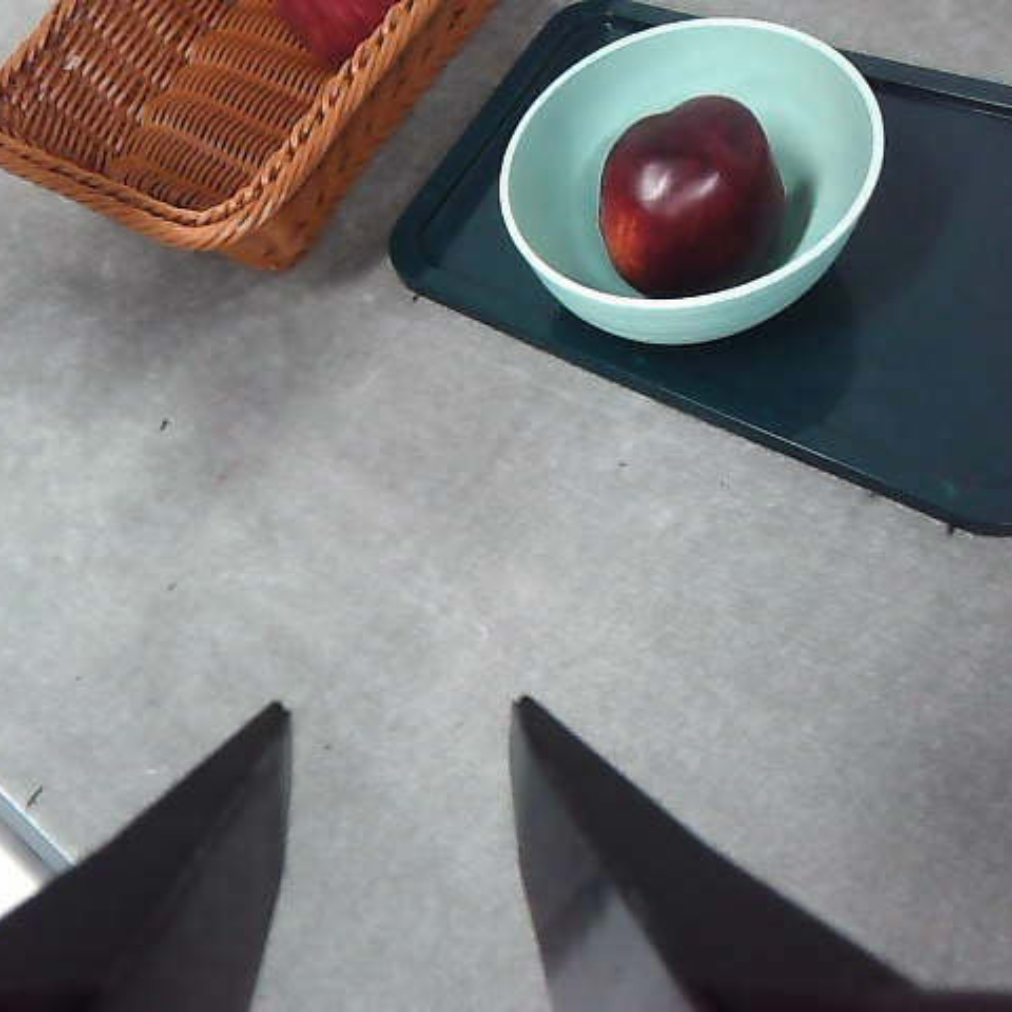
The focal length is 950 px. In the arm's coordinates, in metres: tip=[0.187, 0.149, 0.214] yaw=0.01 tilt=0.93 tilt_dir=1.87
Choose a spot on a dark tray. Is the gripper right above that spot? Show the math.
Dark tray: at (949, 422)
Going straight down, the gripper lands at: (624, 904)
Offset right in the picture ≈ 0.118 m
Offset up in the picture ≈ 0.139 m
Picture right, in the arm's axes = (cos(yaw), sin(yaw)) = (cos(0.01), sin(0.01)) = (1.000, 0.010)
Picture up, in the arm's axes = (-sin(yaw), cos(yaw)) = (-0.010, 1.000)
Move = offset right × picture right + offset up × picture up = 0.118 × (1.000, 0.010) + 0.139 × (-0.010, 1.000) = (0.117, 0.140) m
Target = tip + move = (0.187, 0.149) + (0.117, 0.140) = (0.304, 0.289) m
Length of the move = √(0.117² + 0.140²) = 0.182 m
Lined up (within 0.02 m)? 0.182 ≥ 0.02, so no
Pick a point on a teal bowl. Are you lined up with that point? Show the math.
Teal bowl: at (549, 235)
Going straight down, the gripper lands at: (624, 904)
Offset right in the picture ≈ 0.004 m
Offset up in the picture ≈ 0.219 m
Picture right, in the arm's axes = (cos(yaw), sin(yaw)) = (cos(0.01), sin(0.01)) = (1.000, 0.010)
Picture up, in the arm's axes = (-sin(yaw), cos(yaw)) = (-0.010, 1.000)
Move = offset right × picture right + offset up × picture up = 0.004 × (1.000, 0.010) + 0.219 × (-0.010, 1.000) = (0.002, 0.219) m
Target = tip + move = (0.187, 0.149) + (0.002, 0.219) = (0.189, 0.368) m
Length of the move = √(0.002² + 0.219²) = 0.219 m
Lined up (within 0.02 m)? 0.219 ≥ 0.02, so no
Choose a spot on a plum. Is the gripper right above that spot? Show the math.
Plum: at (690, 190)
Going straight down, the gripper lands at: (624, 904)
Offset right in the picture ≈ 0.053 m
Offset up in the picture ≈ 0.206 m
Picture right, in the arm's axes = (cos(yaw), sin(yaw)) = (cos(0.01), sin(0.01)) = (1.000, 0.010)
Picture up, in the arm's axes = (-sin(yaw), cos(yaw)) = (-0.010, 1.000)
Move = offset right × picture right + offset up × picture up = 0.053 × (1.000, 0.010) + 0.206 × (-0.010, 1.000) = (0.051, 0.207) m
Target = tip + move = (0.187, 0.149) + (0.051, 0.207) = (0.238, 0.356) m
Length of the move = √(0.051² + 0.207²) = 0.213 m
Lined up (within 0.02 m)? 0.213 ≥ 0.02, so no
